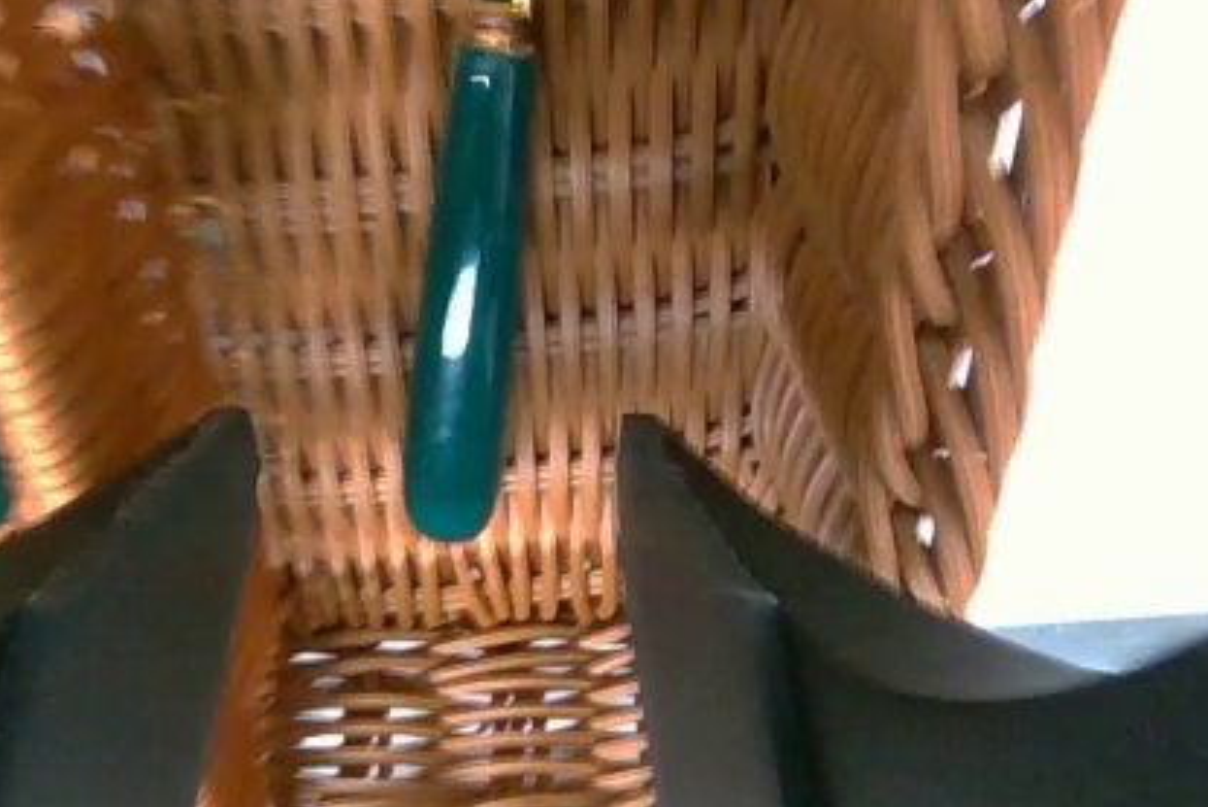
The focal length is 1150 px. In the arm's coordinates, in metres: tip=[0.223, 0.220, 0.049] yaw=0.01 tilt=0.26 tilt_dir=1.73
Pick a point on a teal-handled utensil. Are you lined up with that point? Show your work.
Teal-handled utensil: pixel (473, 281)
Where the gripper would land: (442, 344)
Offset right in the picture ≈ 0.004 m
Offset up in the picture ≈ 0.010 m
Picture right, in the arm's axes = (cos(yaw), sin(yaw)) = (cos(0.01), sin(0.01)) = (1.000, 0.010)
Picture up, in the arm's axes = (-sin(yaw), cos(yaw)) = (-0.010, 1.000)
Move = offset right · picture right + offset up · picture up = 0.004 · (1.000, 0.010) + 0.010 · (-0.010, 1.000) = (0.004, 0.010) m
Goal = tip + move = (0.223, 0.220) + (0.004, 0.010) = (0.227, 0.230) m
Distance to move = √(0.004² + 0.010²) = 0.011 m
Lined up (within 0.02 m)? 0.011 < 0.02, so yes
